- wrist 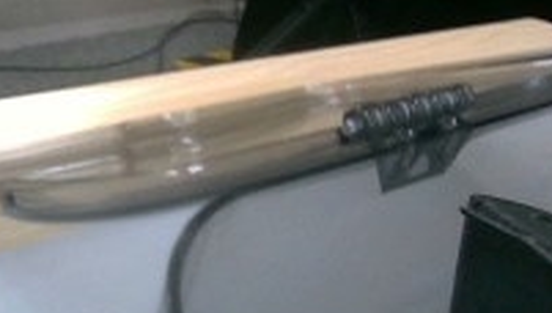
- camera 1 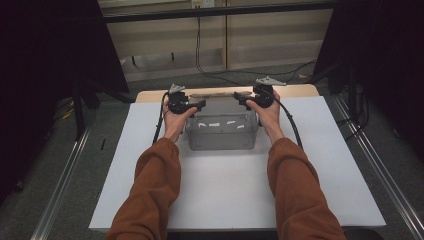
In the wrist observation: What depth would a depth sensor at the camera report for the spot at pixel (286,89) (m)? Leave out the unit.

0.347

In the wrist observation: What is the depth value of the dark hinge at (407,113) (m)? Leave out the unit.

0.106

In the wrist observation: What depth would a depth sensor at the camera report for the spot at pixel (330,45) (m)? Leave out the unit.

1.493

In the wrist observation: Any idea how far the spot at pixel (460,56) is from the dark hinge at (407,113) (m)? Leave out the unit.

0.367

